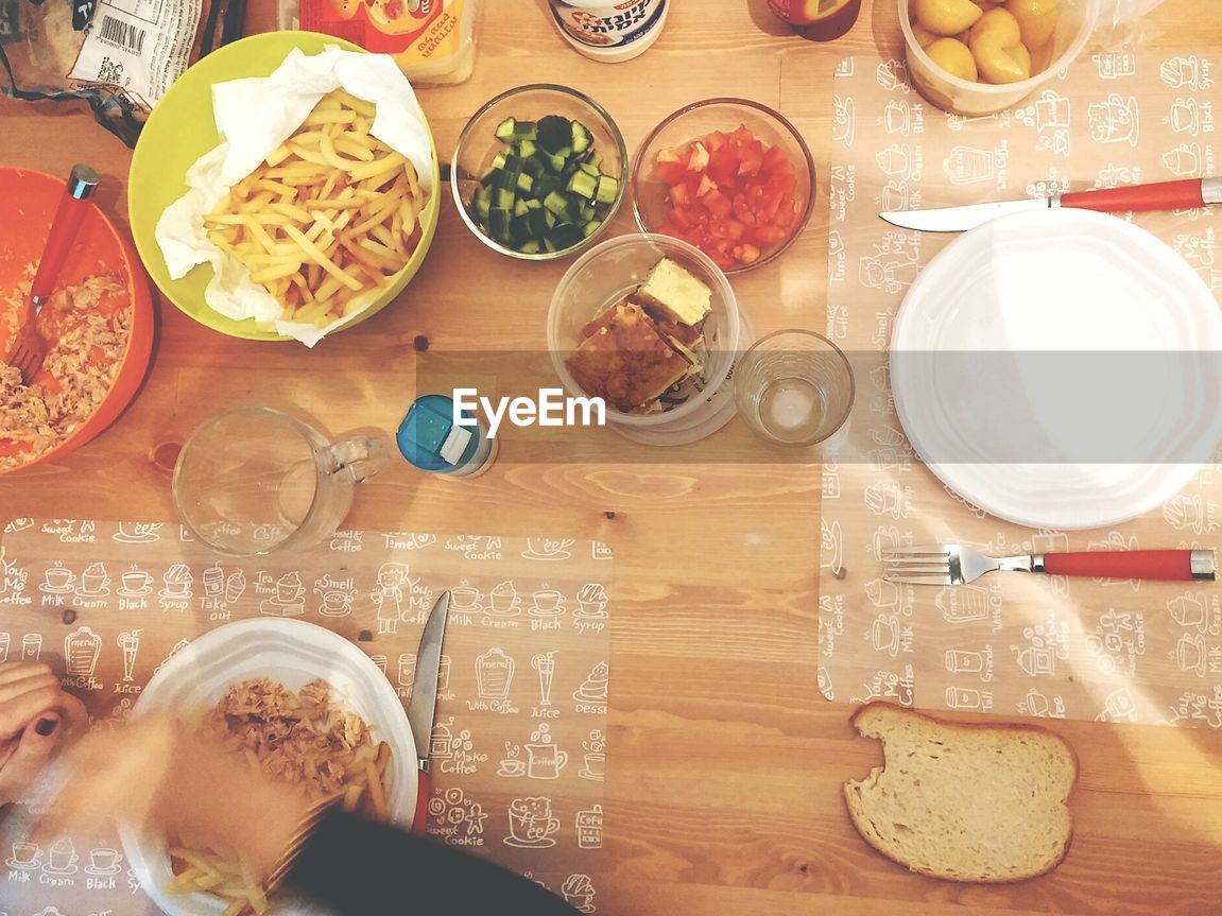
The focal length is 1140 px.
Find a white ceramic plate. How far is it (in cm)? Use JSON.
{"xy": [1061, 368], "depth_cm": 72.2}
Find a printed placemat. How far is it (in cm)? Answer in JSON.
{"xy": [911, 507], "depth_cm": 73.3}
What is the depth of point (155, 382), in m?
0.795
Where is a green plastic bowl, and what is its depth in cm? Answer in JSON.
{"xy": [193, 140], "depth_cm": 75.4}
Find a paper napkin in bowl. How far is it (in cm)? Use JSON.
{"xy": [256, 139], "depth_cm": 73.4}
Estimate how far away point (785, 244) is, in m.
0.730
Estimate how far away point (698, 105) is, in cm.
74.2
